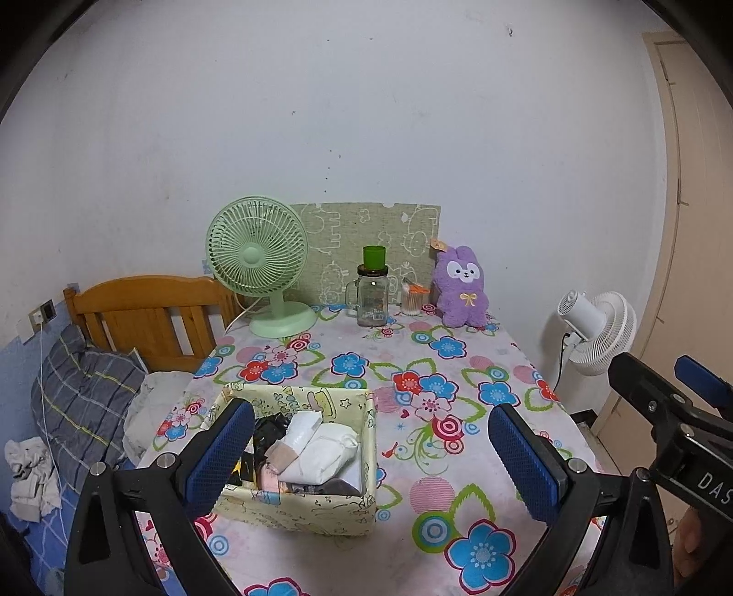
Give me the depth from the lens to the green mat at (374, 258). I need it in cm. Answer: Somewhere near 63.0 centimetres.
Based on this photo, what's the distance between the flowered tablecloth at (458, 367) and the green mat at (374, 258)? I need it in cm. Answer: About 30.1 centimetres.
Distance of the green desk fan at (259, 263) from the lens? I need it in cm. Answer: Roughly 51.6 centimetres.
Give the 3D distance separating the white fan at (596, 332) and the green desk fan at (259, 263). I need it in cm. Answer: Roughly 93.9 centimetres.
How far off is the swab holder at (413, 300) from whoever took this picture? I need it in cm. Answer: It's 73.0 centimetres away.
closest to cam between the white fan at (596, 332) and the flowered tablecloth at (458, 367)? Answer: It looks like the flowered tablecloth is nearer.
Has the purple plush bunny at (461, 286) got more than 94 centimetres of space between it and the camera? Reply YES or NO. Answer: NO
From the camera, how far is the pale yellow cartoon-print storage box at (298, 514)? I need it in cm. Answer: The depth is 21.8 centimetres.
